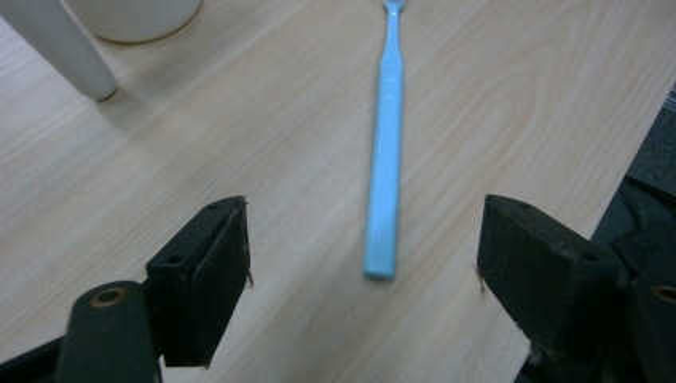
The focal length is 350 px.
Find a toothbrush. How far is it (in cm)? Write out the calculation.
Location: (385, 150)
Endpoints: (374, 139), (401, 140)
Size in pixels = sqrt((401 - 374)**2 + (140 - 139)**2) = 27 px
True size ~ 1.2 cm
Depth = focal length * true size / size in pixels = 350 * 1.2 / 27 = 15.6 cm
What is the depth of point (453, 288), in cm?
13.9
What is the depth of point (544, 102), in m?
0.180
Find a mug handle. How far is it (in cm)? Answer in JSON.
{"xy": [61, 48], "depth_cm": 13.9}
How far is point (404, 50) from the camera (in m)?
0.193
